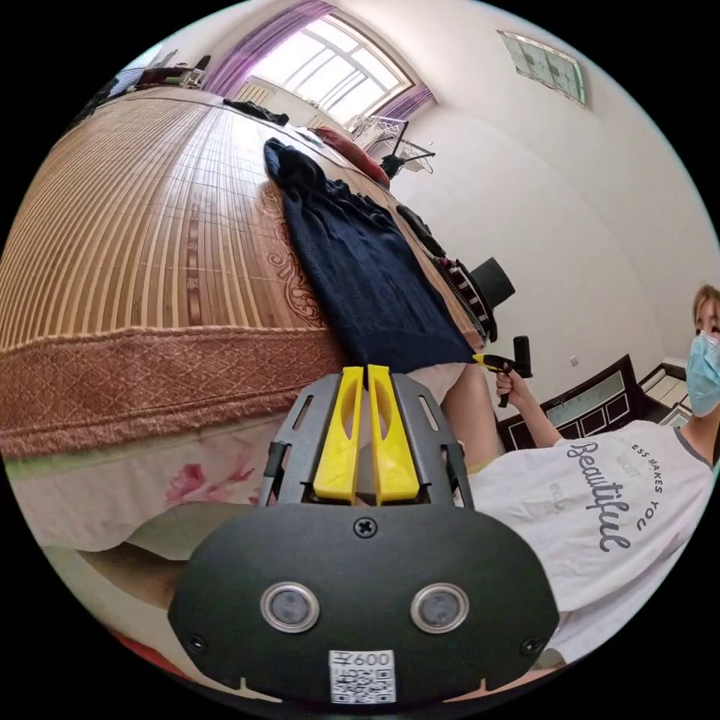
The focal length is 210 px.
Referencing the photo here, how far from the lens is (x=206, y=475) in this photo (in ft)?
0.447

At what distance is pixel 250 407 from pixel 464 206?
4589 mm

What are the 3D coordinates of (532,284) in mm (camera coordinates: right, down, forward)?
(2757, -1340, 2662)

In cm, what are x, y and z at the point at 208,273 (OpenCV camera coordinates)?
(-16.3, -9.8, 17.4)

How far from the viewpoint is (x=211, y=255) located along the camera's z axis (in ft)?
0.605

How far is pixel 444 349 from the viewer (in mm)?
544

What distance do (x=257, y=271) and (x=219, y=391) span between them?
0.164m

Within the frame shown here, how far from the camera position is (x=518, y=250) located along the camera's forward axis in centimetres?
265.9

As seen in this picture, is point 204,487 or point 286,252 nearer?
point 204,487

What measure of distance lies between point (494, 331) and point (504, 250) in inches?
110.88

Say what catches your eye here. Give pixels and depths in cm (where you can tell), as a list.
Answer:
- bamboo bed mat [136, 225]
- dark blue sweater [367, 270]: 41.2 cm
- white T-shirt [600, 494]

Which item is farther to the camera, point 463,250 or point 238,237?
point 463,250

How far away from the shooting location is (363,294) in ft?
1.182

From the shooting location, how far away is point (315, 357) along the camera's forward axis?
0.785ft

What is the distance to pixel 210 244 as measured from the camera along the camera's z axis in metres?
0.187

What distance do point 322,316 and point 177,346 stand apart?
0.184 m

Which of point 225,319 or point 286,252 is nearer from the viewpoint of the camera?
point 225,319

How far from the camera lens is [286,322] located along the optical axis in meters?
0.230
